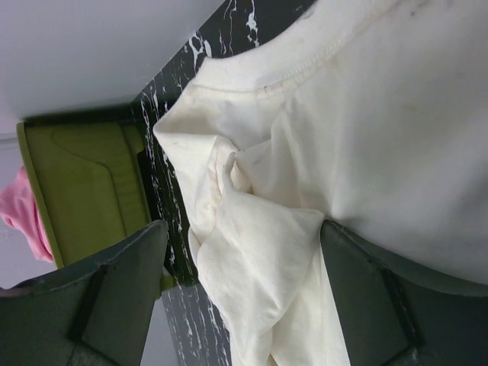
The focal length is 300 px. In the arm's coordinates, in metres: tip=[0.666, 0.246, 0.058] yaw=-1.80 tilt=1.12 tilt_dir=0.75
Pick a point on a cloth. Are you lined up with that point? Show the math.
Cloth: pixel (349, 121)
Going straight down, the gripper lands at: (254, 222)
Offset right in the image ≈ 0.032 m
Offset up in the image ≈ 0.052 m
Image right, in the arm's axes = (cos(yaw), sin(yaw)) = (cos(-1.80), sin(-1.80)) = (-0.227, -0.974)
Image up, in the arm's axes = (-sin(yaw), cos(yaw)) = (0.974, -0.227)
Move = offset right · image right + offset up · image up = 0.032 · (-0.227, -0.974) + 0.052 · (0.974, -0.227) = (0.043, -0.043) m
Target = tip + move = (0.666, 0.246) + (0.043, -0.043) = (0.709, 0.203) m
Distance to move = √(0.043² + (-0.043)²) = 0.061 m
Lined up (within 0.02 m)? 0.061 ≥ 0.02, so no
